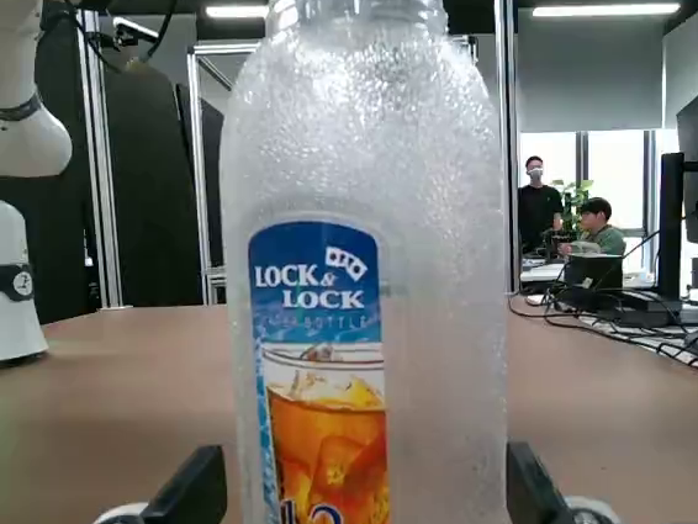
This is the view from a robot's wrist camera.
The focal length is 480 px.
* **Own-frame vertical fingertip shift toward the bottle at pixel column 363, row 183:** up
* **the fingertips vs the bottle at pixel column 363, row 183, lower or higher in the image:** lower
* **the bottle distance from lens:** 116 millimetres
